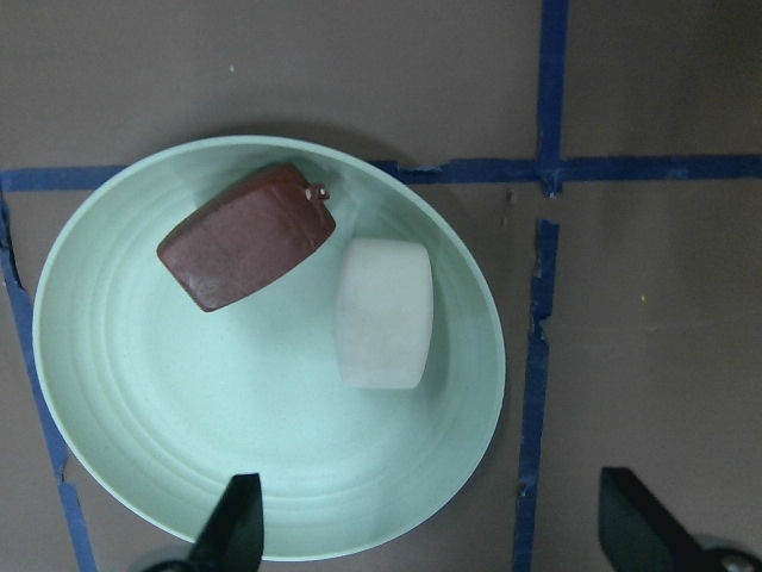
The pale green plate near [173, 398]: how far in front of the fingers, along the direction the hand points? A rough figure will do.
Along the gripper's pointing direction, the pale green plate near [173, 398] lies ahead of the fingertips by 10 cm.
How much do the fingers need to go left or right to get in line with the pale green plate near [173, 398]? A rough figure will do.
To line the gripper up with the pale green plate near [173, 398], it needs to move 11 cm left.
